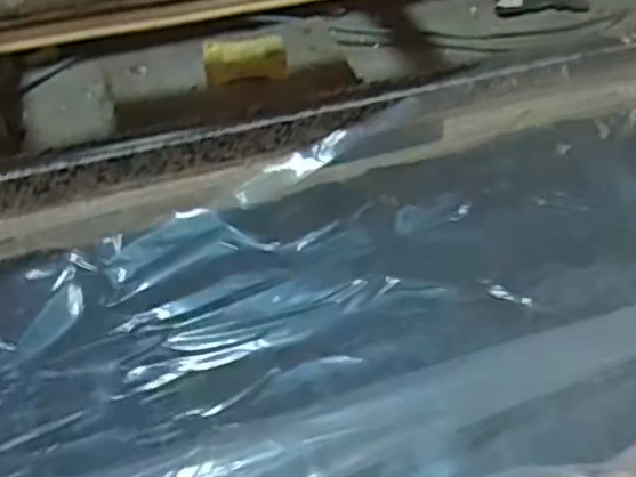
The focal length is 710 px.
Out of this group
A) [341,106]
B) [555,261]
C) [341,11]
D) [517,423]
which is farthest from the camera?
[341,11]

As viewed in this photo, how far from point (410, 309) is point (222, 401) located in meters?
0.10

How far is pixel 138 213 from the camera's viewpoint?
39.2 cm

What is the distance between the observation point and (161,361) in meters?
0.33

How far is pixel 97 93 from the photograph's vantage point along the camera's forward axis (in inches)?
17.45

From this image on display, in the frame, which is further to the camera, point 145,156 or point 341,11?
point 341,11

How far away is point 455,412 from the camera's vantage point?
1.041ft

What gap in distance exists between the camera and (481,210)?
0.39m

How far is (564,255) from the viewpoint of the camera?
37.4 centimetres

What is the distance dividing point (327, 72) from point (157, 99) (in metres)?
0.10

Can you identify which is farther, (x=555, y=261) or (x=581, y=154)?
(x=581, y=154)

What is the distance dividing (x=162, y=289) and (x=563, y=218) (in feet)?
0.72

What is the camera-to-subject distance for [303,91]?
1.373 ft

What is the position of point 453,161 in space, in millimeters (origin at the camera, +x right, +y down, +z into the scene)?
(79, -45, 413)

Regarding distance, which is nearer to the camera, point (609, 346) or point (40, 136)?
point (609, 346)

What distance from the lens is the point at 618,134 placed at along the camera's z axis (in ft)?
1.38

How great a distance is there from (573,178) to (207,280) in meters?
0.22

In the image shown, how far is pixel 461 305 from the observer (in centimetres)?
34.9

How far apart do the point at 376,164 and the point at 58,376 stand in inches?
8.07

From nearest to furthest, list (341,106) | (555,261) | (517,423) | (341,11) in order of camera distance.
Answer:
(517,423) < (555,261) < (341,106) < (341,11)

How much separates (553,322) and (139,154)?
0.760 ft

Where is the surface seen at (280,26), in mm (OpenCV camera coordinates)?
(-25, -139, 462)

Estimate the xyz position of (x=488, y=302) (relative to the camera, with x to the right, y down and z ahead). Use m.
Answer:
(0.084, 0.032, 0.351)
